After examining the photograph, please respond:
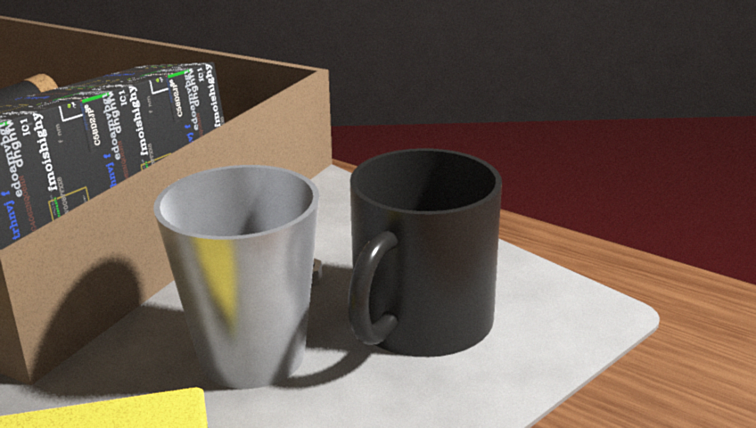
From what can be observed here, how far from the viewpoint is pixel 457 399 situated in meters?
0.443

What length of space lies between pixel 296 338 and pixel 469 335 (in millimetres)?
92

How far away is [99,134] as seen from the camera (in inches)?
21.30

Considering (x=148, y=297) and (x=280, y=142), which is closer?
(x=148, y=297)

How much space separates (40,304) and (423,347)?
0.640 ft

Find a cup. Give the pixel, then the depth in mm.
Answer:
[242,274], 411 mm

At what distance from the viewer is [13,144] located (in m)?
0.487

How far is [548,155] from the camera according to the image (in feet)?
9.110

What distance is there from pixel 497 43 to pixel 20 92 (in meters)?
2.329

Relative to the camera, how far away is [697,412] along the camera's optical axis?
437 millimetres

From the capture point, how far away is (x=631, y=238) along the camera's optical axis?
2314mm

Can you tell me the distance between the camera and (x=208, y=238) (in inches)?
15.74

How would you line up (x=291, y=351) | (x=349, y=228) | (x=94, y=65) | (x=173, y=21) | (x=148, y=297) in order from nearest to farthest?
(x=291, y=351)
(x=148, y=297)
(x=349, y=228)
(x=94, y=65)
(x=173, y=21)

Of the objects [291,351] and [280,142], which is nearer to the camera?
[291,351]

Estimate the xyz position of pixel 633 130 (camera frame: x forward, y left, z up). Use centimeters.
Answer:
(294.3, -83.3, 27.2)

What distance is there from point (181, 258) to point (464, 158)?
167 mm

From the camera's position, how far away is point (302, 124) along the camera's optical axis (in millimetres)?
640

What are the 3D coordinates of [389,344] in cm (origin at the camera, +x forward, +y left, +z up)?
(47.6, -0.6, -6.9)
